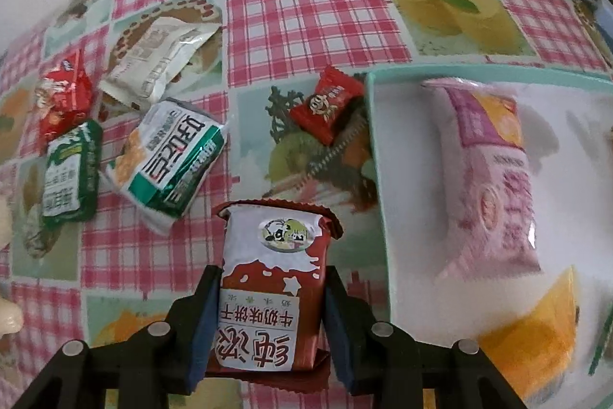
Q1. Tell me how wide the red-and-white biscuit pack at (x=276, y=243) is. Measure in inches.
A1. 1.5 in

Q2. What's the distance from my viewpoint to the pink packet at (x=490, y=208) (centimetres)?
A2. 9.7 cm

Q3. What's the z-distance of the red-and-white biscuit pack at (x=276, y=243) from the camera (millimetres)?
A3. 109 mm

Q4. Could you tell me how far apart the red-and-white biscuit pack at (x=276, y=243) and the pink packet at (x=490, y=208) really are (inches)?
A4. 3.6 in

